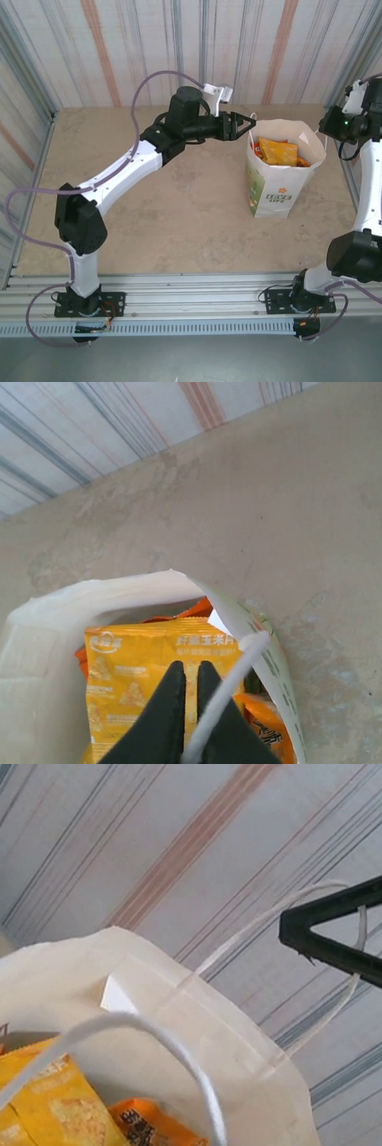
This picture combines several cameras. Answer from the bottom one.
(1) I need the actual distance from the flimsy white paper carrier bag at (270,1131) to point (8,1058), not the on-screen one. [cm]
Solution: 15.6
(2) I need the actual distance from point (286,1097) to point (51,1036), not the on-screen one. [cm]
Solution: 14.9
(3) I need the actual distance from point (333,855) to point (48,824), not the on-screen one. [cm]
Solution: 32.1
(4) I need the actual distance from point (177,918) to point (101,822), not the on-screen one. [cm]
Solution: 13.6
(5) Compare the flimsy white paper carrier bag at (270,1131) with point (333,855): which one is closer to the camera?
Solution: flimsy white paper carrier bag at (270,1131)
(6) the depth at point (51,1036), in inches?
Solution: 13.1
